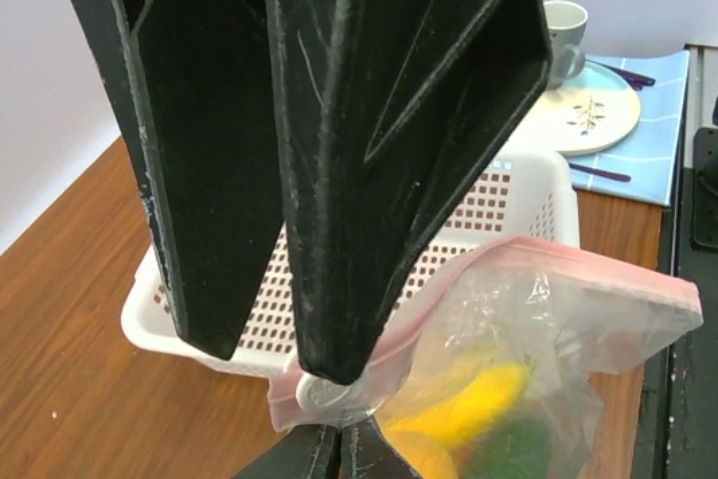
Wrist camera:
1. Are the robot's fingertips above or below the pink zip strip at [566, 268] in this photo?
below
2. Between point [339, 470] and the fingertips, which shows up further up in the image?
the fingertips
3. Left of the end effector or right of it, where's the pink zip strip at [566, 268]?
right
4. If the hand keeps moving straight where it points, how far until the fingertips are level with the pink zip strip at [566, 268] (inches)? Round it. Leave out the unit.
3
